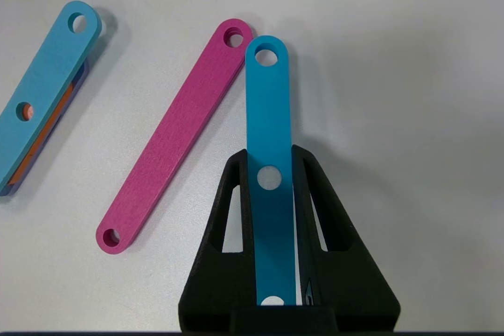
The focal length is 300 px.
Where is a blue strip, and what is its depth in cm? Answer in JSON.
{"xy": [267, 116], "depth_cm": 12.7}
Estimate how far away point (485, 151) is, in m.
0.13
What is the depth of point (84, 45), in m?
0.14
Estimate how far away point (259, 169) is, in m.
0.13
